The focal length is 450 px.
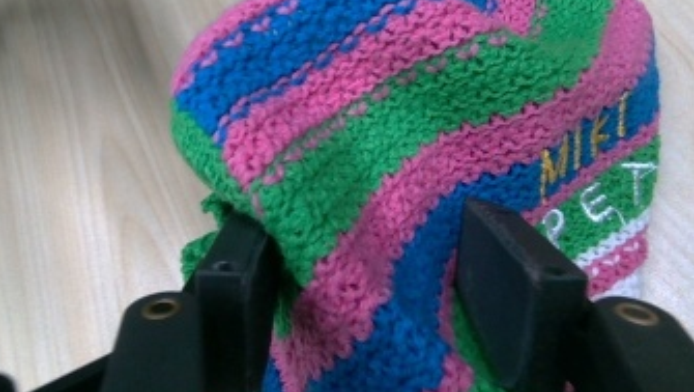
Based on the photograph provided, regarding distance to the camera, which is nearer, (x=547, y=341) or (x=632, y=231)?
(x=547, y=341)

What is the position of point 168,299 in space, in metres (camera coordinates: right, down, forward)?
(-0.027, 0.016, 0.067)

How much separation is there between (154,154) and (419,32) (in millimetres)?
130

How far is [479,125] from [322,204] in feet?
0.115

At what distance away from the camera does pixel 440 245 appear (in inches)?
3.63

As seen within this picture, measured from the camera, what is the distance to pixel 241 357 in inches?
2.77

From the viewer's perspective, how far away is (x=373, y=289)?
0.078 m

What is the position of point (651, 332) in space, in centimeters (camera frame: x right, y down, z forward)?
(4.1, 1.8, 6.2)

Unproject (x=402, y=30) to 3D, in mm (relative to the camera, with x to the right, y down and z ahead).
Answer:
(10, -30, 82)

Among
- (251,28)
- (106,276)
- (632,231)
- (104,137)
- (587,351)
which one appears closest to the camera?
(587,351)

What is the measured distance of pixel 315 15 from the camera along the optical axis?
0.094 meters

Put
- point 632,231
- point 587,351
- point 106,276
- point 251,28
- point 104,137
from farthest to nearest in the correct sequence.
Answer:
1. point 104,137
2. point 106,276
3. point 632,231
4. point 251,28
5. point 587,351

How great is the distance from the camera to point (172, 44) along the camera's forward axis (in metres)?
0.193

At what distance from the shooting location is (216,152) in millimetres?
79

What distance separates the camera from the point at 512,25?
127 millimetres

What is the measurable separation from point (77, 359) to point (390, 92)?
0.145 meters

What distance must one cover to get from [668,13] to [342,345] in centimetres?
15.1

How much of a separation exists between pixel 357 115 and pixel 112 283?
4.89 inches

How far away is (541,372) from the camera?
0.072 meters

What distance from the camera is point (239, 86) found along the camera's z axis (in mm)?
81

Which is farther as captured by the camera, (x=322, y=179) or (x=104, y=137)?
(x=104, y=137)

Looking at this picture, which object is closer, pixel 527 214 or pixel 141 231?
pixel 527 214

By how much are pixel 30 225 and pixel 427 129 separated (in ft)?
0.564
